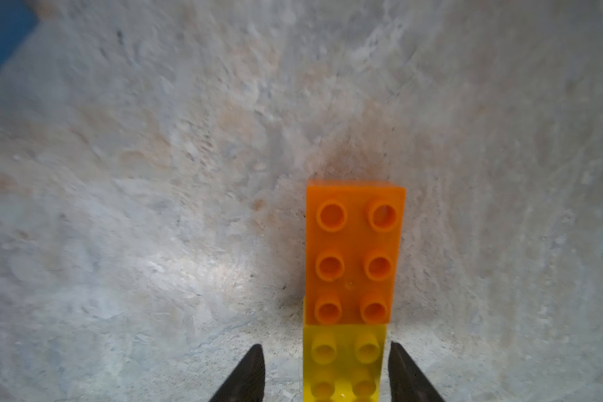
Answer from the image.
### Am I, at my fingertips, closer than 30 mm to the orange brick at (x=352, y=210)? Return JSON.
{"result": false}

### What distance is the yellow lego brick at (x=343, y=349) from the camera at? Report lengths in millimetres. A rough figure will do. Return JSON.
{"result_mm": 87}

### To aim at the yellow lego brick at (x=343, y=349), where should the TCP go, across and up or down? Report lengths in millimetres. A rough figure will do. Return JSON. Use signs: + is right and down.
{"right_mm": 7, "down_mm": -9}

